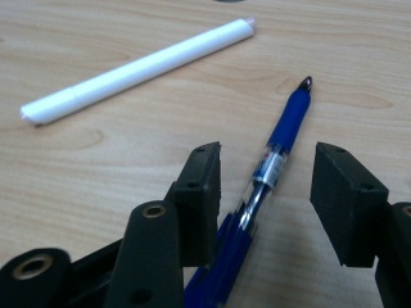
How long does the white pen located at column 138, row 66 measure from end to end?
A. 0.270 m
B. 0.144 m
B
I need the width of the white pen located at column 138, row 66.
0.012 m.
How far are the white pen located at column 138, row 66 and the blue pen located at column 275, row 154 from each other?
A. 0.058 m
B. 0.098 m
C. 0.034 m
B
